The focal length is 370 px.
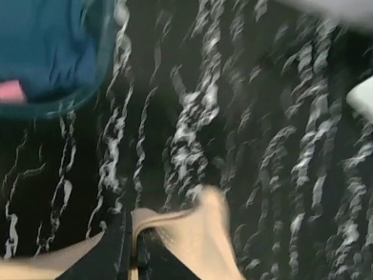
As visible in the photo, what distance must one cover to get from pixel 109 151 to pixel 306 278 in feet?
1.30

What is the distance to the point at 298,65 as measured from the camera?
0.62m

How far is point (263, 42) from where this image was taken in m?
0.59

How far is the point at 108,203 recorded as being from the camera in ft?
1.51

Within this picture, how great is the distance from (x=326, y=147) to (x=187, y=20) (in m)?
0.31

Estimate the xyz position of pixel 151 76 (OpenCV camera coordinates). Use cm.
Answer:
(-4.8, -8.3, 49.7)

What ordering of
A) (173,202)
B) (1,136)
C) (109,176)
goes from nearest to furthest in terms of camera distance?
1. (1,136)
2. (109,176)
3. (173,202)

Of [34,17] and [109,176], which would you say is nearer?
[34,17]

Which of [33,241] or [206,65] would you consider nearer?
[33,241]

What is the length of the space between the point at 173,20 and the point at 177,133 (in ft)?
0.50

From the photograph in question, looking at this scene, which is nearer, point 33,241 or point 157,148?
point 33,241

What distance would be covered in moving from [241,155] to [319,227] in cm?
19.8

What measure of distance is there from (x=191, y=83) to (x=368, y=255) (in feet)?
1.51

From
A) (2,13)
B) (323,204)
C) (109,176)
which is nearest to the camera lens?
(2,13)

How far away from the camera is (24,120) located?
0.42 metres

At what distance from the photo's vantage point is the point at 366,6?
623 millimetres

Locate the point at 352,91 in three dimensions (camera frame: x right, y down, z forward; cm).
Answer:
(26.1, -7.6, 63.2)

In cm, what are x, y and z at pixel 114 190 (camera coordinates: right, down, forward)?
(-9.2, 6.4, 46.7)

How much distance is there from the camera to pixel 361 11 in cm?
64.0

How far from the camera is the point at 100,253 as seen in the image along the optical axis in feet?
0.31

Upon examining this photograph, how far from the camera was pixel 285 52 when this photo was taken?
60.7cm

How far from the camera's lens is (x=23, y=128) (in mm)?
416

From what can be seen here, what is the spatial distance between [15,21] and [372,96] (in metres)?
0.54
